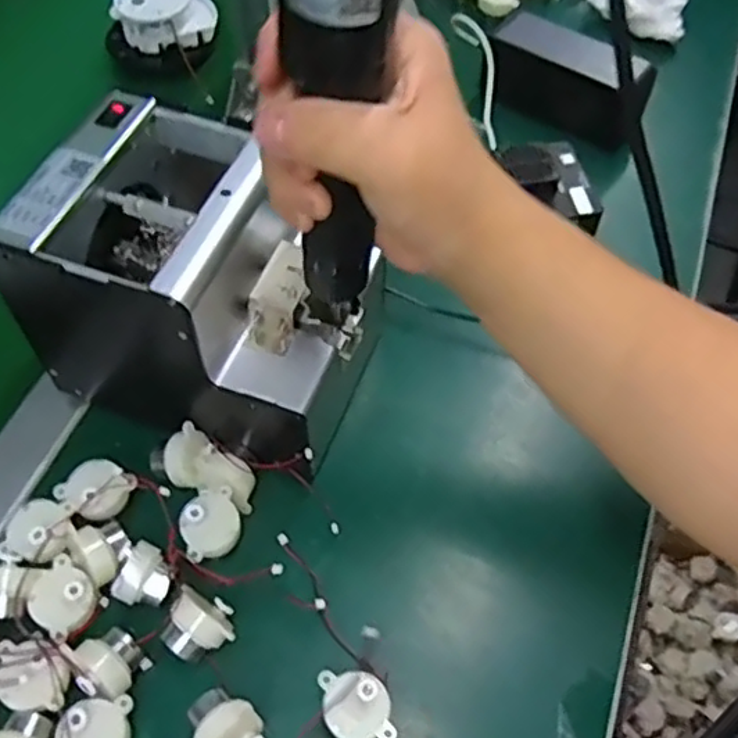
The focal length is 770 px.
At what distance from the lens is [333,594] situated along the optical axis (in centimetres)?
42.4

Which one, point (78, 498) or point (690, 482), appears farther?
point (78, 498)

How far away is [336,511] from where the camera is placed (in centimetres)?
44.9

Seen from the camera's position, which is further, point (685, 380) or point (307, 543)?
point (307, 543)

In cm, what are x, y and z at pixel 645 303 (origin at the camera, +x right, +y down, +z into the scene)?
(12.3, -2.9, 34.6)

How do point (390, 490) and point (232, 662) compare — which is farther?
point (390, 490)

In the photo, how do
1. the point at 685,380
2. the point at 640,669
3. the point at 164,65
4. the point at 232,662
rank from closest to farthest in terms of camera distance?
the point at 685,380 < the point at 232,662 < the point at 164,65 < the point at 640,669

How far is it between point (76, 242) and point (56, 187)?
31 mm

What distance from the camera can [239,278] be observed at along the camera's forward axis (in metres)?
0.43

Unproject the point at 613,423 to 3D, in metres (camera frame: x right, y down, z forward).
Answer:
(0.116, 0.026, 0.369)

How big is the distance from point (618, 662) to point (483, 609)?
0.07 meters

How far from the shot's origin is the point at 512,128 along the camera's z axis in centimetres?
63.5

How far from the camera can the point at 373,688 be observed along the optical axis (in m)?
0.37

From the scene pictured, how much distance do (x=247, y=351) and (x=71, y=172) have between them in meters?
0.13

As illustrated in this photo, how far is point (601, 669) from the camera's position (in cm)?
40.8

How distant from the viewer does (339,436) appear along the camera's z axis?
18.81 inches

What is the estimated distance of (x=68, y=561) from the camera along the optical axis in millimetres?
410

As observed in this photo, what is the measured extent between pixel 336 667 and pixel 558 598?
130mm

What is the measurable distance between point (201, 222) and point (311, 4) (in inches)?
5.85

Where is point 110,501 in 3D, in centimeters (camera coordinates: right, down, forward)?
(-14.6, 7.5, 43.1)

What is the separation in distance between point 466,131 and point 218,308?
168mm

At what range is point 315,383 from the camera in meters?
0.41

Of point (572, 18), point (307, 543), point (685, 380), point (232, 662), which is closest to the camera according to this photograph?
point (685, 380)
